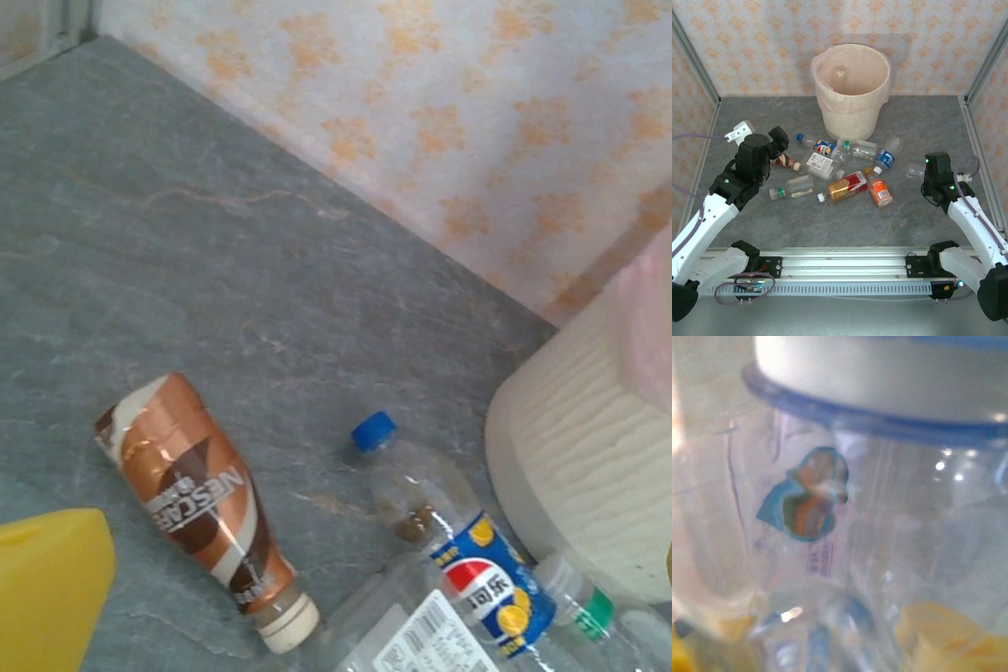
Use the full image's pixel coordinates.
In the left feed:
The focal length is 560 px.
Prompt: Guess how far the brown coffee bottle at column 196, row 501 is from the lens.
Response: 29.3 centimetres

